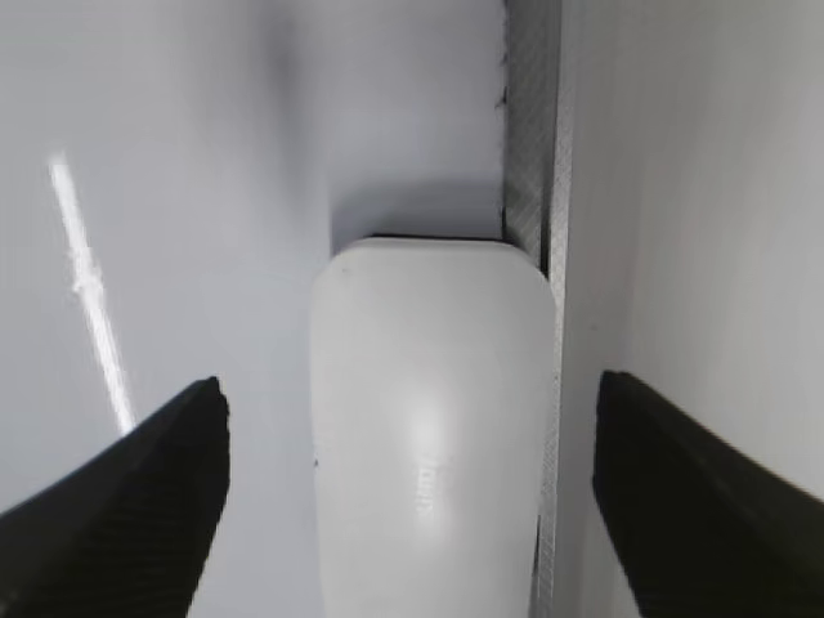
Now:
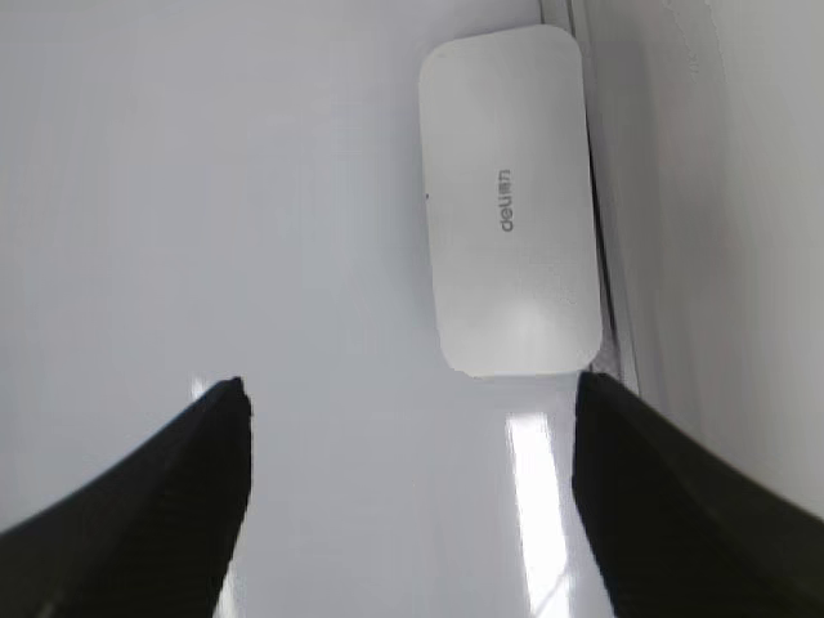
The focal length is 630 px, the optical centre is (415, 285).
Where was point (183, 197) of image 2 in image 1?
out of view
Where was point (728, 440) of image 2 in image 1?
out of view
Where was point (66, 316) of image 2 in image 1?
out of view
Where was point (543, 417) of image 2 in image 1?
out of view
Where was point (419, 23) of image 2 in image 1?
[311, 157]
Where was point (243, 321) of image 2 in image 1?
hidden
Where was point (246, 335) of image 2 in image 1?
hidden
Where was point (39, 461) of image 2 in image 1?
out of view
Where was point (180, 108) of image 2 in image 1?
out of view
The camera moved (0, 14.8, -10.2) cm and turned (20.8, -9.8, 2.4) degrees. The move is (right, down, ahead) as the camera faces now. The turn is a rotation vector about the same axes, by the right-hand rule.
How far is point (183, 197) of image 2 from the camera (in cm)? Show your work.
Match in image 1: out of view, so can't triangulate
Depth: about 31.3 cm
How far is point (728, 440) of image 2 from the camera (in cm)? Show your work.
Match in image 1: out of view, so can't triangulate
Depth: about 25.7 cm
